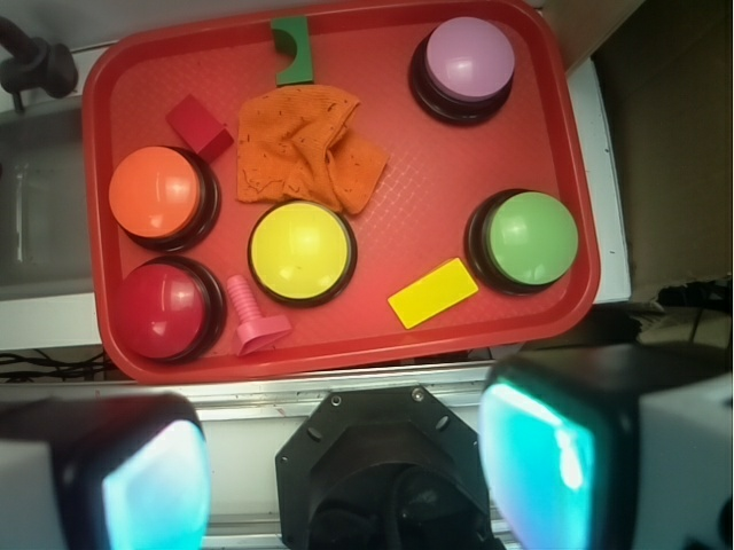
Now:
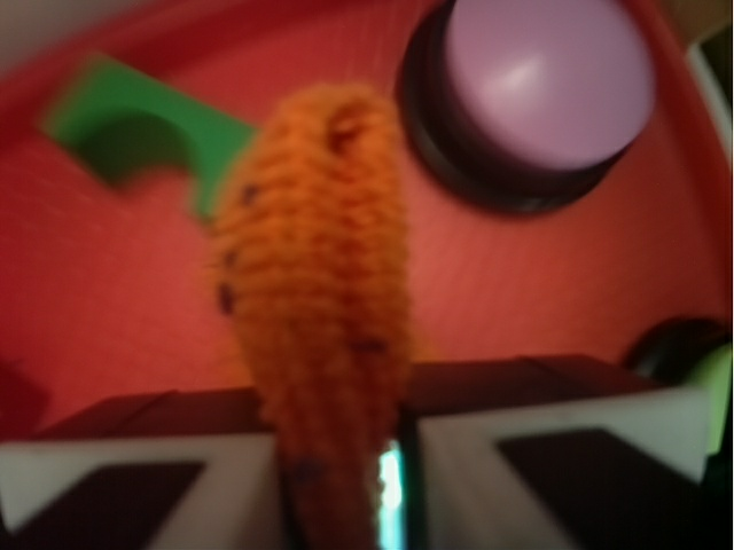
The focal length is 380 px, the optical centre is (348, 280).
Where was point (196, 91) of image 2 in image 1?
[342, 38]
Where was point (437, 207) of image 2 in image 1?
[423, 111]
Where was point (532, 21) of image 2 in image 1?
[473, 42]
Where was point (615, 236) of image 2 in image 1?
[502, 150]
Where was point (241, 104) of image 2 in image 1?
[358, 48]
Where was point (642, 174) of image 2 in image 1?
[528, 129]
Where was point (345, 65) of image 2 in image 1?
[405, 45]
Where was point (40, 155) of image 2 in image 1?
[272, 43]
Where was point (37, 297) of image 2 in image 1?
[253, 96]
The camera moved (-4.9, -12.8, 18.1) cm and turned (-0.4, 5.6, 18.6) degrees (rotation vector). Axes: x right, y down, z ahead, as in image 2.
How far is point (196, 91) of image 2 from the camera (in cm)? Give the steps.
Match in image 1: (342, 38)
Lens distortion: too large to triangulate
Depth by eye ≈ 13.1 cm
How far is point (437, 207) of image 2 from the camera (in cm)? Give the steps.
Match in image 1: (423, 111)
Lens distortion: small
With the camera's turn undone = (423, 111) rotated by (0.4, -5.6, -18.6) degrees = (328, 100)
Disparity in x = 328 - 437 = -109 px
Pixels from centre = 328 - 348 = -20 px
Depth = (focal length * move right - pixels from centre * move ahead) / disparity = (380 * (-4.9) - (-20) * 18.1) / (-109) = (-1862 - (-362)) / (-109) = -1500 / (-109) = 13.8 cm
